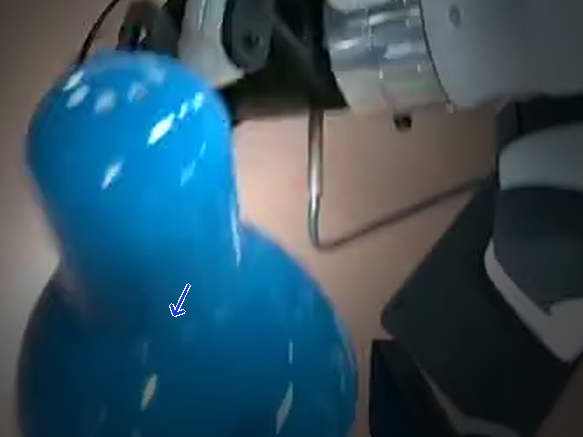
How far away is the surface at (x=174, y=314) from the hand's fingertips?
1.1cm
